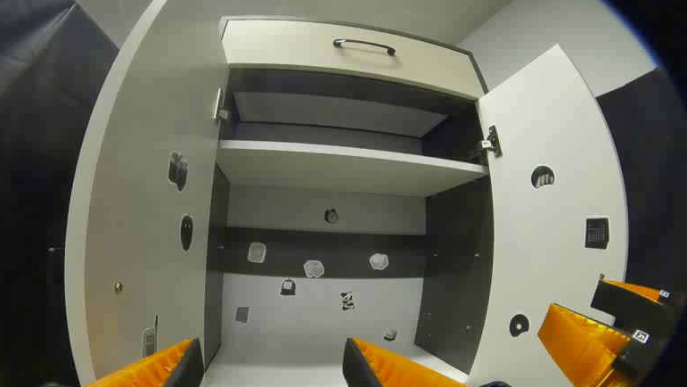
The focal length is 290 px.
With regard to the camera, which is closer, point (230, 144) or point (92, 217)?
point (92, 217)

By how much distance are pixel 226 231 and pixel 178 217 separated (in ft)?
1.341

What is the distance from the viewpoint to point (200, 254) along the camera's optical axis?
344mm

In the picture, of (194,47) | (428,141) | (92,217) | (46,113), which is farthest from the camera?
(428,141)

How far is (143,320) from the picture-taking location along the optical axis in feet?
0.523

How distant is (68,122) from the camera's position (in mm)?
479

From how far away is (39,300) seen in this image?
1.103 ft

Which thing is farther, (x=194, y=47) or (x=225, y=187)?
(x=225, y=187)

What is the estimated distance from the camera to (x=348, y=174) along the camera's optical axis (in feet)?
1.935

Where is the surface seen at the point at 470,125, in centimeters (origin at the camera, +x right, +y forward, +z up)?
(30.3, 60.4, 18.0)

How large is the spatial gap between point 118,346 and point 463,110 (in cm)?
75.2

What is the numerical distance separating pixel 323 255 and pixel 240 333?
31.4 cm

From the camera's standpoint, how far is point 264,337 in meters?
0.616

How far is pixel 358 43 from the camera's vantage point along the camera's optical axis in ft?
1.699

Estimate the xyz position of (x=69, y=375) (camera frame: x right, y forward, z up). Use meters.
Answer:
(-0.723, 0.340, -0.578)

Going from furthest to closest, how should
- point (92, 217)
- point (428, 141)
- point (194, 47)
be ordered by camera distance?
point (428, 141)
point (194, 47)
point (92, 217)

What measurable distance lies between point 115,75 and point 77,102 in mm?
731

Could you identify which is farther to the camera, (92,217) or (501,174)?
(501,174)

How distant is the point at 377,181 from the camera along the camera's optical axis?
2.096ft

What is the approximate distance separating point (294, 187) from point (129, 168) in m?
0.542

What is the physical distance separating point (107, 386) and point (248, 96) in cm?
63.4

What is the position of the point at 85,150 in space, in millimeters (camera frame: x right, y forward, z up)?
(-140, 110, 33)

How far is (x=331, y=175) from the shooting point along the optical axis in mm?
594
